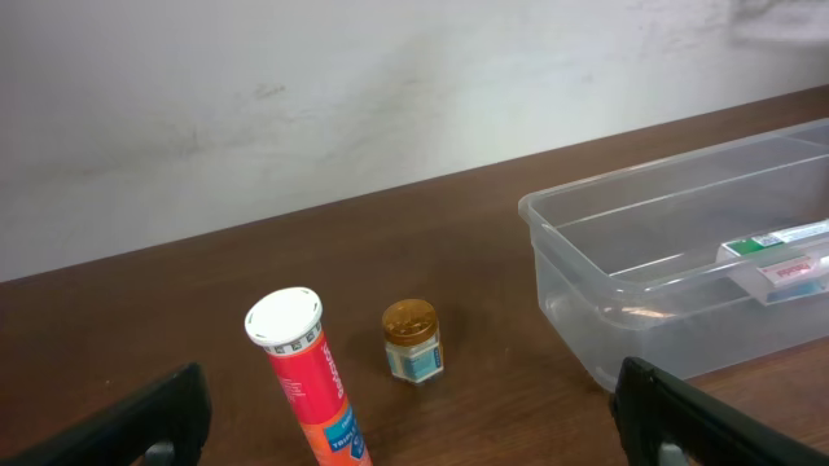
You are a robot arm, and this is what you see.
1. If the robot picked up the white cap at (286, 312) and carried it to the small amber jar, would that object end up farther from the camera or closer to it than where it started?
farther
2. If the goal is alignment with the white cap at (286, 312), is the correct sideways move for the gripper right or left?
left
